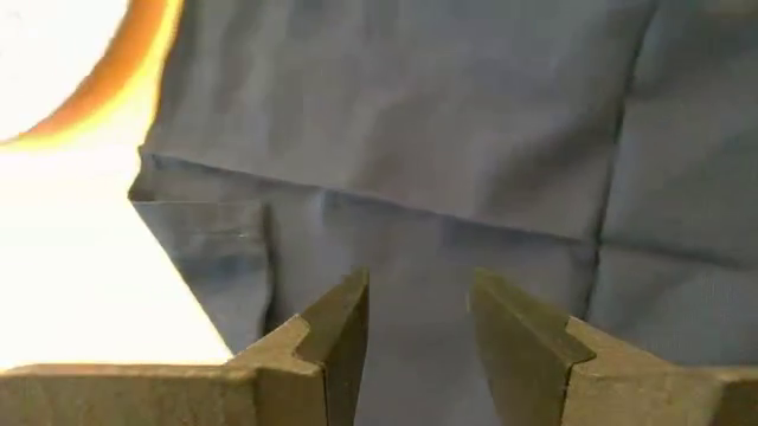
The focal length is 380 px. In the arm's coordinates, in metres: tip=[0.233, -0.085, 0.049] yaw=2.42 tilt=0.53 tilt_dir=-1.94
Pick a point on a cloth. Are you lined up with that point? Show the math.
Cloth: pixel (512, 136)
Spot straight below the gripper: (432, 279)
Gap right in the picture: about 0.036 m
Gap up in the picture: about 0.062 m
Picture right, in the arm's axes = (cos(yaw), sin(yaw)) = (cos(2.42), sin(2.42)) = (-0.751, 0.661)
Picture up, in the arm's axes = (-sin(yaw), cos(yaw)) = (-0.661, -0.751)
Move = gap right * picture right + gap up * picture up = 0.036 * (-0.751, 0.661) + 0.062 * (-0.661, -0.751) = (-0.068, -0.023) m
Target = tip + move = (0.233, -0.085) + (-0.068, -0.023) = (0.165, -0.108) m
Distance to move = sqrt((-0.068)^2 + (-0.023)^2) = 0.072 m
Lined up (within 0.02 m)? 0.072 >= 0.02, so no
